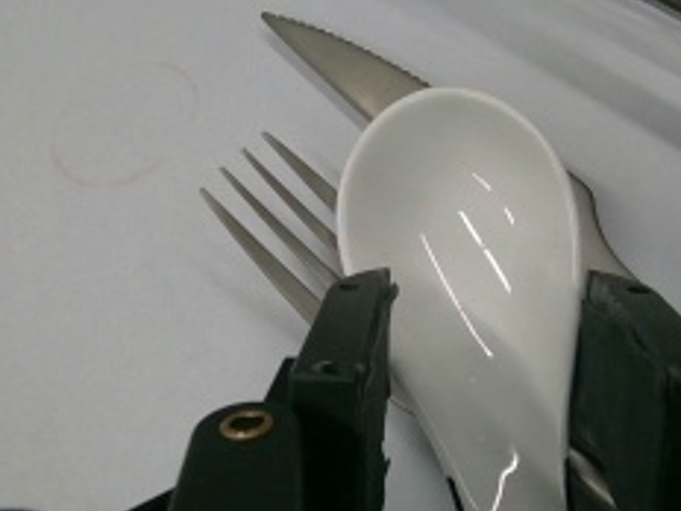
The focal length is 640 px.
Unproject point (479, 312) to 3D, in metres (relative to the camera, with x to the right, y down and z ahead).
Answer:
(0.021, 0.009, 0.094)

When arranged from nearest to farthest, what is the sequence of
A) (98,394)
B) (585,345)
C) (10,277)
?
(585,345), (98,394), (10,277)

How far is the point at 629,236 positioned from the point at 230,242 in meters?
0.083

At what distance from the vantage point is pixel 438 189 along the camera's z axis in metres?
0.097

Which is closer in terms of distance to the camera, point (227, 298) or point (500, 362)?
point (500, 362)

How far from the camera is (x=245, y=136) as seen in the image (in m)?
0.155

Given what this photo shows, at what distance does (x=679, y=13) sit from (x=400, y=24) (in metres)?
0.065

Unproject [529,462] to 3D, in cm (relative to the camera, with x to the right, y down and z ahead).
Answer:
(2.7, 2.9, 8.7)

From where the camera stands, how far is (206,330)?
5.31 inches

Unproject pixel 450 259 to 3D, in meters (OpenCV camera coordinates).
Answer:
(0.017, 0.001, 0.096)

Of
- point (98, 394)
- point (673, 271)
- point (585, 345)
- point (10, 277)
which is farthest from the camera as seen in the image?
point (10, 277)

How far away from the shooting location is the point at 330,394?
2.75 inches

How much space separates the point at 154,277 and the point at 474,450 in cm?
8.4

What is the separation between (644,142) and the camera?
124 millimetres

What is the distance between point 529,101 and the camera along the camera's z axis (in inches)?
5.36

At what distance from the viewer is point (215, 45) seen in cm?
17.2

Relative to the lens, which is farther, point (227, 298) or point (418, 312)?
point (227, 298)

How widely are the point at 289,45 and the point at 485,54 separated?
0.164 feet

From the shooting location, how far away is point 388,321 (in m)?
0.091

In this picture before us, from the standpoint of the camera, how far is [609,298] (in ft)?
0.270

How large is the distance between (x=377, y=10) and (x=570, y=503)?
0.125m

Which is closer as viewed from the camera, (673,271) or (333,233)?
(673,271)

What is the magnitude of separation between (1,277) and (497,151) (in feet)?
0.398
